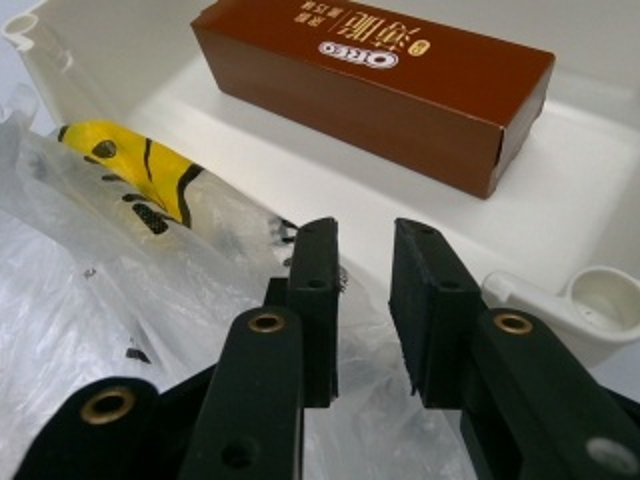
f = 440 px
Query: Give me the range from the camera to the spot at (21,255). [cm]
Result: Approx. 23.8 cm
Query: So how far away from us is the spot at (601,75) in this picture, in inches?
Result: Approx. 8.9 in
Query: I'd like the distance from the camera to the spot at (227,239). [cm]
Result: Approx. 16.7 cm
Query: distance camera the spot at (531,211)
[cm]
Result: Approx. 20.0 cm
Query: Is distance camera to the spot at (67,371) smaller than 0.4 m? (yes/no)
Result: Yes
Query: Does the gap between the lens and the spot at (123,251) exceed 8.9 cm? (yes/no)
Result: Yes
